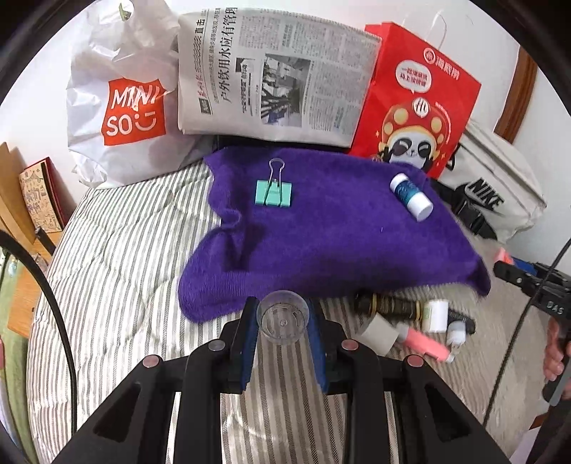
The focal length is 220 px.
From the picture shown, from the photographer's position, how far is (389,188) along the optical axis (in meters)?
0.33

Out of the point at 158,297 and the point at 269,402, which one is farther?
the point at 158,297

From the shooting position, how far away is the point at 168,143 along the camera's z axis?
0.755 feet

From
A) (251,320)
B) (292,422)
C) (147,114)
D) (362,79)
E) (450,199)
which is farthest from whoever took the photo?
(450,199)

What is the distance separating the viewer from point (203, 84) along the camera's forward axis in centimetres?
17.5

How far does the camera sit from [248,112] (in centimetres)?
22.8

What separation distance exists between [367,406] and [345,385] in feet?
0.06

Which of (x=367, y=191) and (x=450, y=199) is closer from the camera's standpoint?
(x=367, y=191)

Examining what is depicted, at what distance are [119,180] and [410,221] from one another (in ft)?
1.42

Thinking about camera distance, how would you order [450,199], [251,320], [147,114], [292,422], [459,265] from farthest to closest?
[450,199] > [459,265] > [147,114] > [292,422] > [251,320]

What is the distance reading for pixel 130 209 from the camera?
232mm

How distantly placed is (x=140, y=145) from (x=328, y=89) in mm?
259

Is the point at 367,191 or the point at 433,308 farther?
the point at 367,191

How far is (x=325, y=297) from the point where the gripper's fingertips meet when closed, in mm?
74

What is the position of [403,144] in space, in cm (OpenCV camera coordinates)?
(20.8, -17.7, 30.2)

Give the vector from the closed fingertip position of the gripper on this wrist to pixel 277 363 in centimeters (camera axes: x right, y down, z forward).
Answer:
(-0.3, 5.6, 2.5)

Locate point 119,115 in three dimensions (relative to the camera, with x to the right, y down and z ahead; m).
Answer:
(-0.185, -0.151, 0.162)

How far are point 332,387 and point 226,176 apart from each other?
22.9cm

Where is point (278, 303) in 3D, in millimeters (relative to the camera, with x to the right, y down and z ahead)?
(-2, 32, 125)

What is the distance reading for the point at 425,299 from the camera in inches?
8.18

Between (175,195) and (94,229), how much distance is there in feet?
0.40

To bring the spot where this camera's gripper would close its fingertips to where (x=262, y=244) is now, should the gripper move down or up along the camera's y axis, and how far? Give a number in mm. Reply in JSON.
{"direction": "up", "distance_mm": 39}

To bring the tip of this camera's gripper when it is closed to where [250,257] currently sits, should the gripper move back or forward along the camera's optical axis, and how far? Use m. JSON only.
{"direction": "forward", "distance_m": 0.074}

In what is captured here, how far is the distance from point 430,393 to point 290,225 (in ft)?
0.69

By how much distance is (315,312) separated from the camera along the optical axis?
100mm

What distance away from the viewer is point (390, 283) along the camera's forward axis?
0.611ft

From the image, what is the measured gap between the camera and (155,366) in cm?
6.0
